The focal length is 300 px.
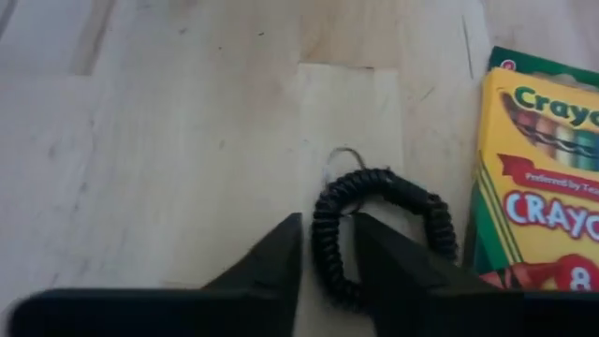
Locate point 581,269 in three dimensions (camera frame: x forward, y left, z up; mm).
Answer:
(95, -88, -31)

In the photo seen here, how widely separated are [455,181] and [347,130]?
45mm

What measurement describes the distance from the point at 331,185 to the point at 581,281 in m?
0.083

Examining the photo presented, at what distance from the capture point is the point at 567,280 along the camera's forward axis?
0.094m

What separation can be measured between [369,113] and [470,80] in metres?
0.048

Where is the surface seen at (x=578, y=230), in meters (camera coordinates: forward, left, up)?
(0.099, -0.091, -0.020)

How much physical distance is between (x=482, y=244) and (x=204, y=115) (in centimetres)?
10.8

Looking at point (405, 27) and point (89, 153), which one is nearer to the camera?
point (89, 153)

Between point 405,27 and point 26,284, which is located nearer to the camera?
point 26,284

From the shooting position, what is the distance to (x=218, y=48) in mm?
125

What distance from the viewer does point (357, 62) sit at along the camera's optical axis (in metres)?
0.127

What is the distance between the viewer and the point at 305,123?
0.384 ft

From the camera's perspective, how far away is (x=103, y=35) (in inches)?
4.89

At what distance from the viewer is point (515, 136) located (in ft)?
0.358

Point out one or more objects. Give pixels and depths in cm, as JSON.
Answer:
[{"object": "crayon box", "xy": [539, 187], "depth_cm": 10.3}]

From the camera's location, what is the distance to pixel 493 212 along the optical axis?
101mm

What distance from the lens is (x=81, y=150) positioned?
10.9 centimetres
